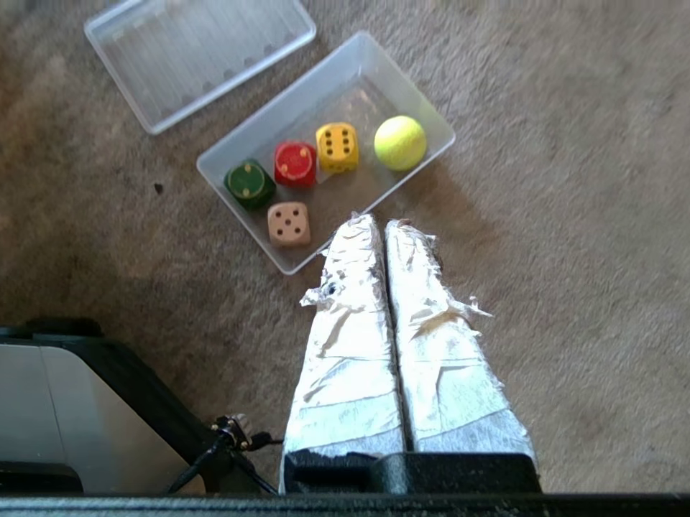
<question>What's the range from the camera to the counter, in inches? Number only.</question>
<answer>can't see any counter</answer>
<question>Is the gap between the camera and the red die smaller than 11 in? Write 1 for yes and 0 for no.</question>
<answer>0</answer>
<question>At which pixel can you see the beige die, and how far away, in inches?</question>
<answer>(288, 223), 22.6 in</answer>
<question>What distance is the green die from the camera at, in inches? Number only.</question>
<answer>22.6</answer>
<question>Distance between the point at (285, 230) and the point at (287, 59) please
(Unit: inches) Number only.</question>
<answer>10.0</answer>
